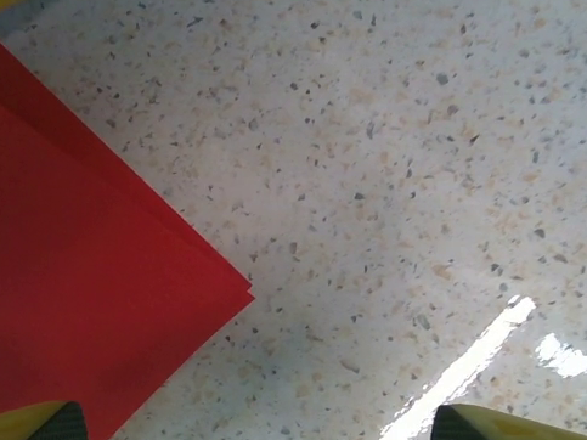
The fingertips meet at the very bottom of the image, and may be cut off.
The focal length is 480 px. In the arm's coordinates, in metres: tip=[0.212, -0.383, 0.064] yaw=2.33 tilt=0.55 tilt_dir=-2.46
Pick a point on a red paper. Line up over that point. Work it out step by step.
Red paper: at (23, 278)
Going straight down, the gripper lands at: (250, 378)
Offset right in the image: about -0.069 m
Offset up in the image: about 0.030 m
Image right, in the arm's axes = (cos(yaw), sin(yaw)) = (cos(2.33), sin(2.33)) = (-0.688, 0.725)
Image up, in the arm's axes = (-sin(yaw), cos(yaw)) = (-0.725, -0.688)
Move = offset right * image right + offset up * image up = -0.069 * (-0.688, 0.725) + 0.030 * (-0.725, -0.688) = (0.026, -0.071) m
Target = tip + move = (0.212, -0.383) + (0.026, -0.071) = (0.238, -0.454) m
Length of the move = sqrt(0.026^2 + (-0.071)^2) = 0.076 m
Already lined up (within 0.02 m)? 0.076 >= 0.02, so no
